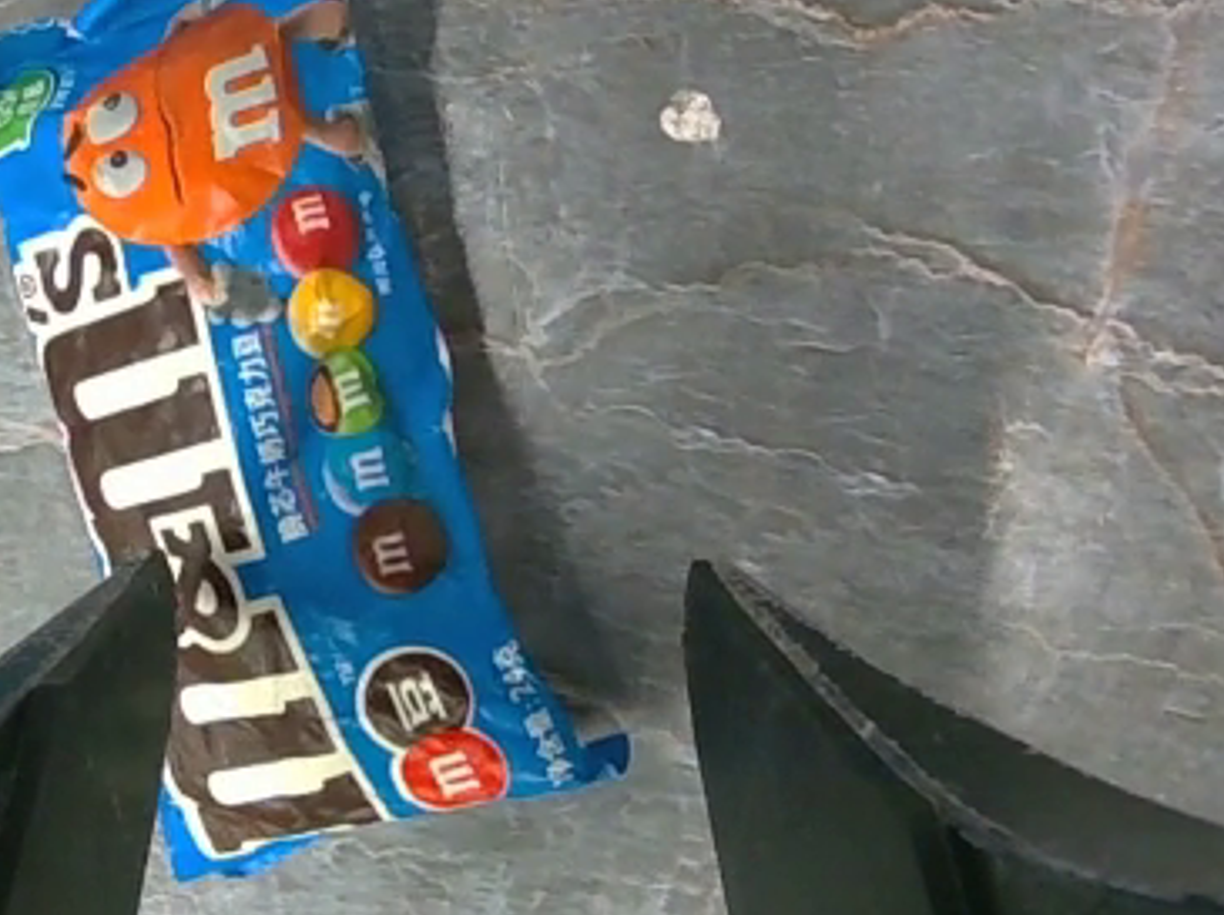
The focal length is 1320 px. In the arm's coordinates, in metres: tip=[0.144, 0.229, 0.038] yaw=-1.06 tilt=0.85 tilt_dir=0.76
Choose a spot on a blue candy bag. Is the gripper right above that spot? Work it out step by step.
Blue candy bag: at (246, 373)
Going straight down, the gripper lands at: (440, 584)
Gap right in the picture ≈ -0.022 m
Gap up in the picture ≈ 0.025 m
Picture right, in the arm's axes = (cos(yaw), sin(yaw)) = (cos(-1.06), sin(-1.06)) = (0.489, -0.872)
Picture up, in the arm's axes = (-sin(yaw), cos(yaw)) = (0.872, 0.489)
Move = gap right × picture right + gap up × picture up = -0.022 × (0.489, -0.872) + 0.025 × (0.872, 0.489) = (0.011, 0.031) m
New position = tip + move = (0.144, 0.229) + (0.011, 0.031) = (0.155, 0.260) m
Distance to move = √(0.011² + 0.031²) = 0.033 m
Lined up (within 0.02 m)? 0.033 ≥ 0.02, so no
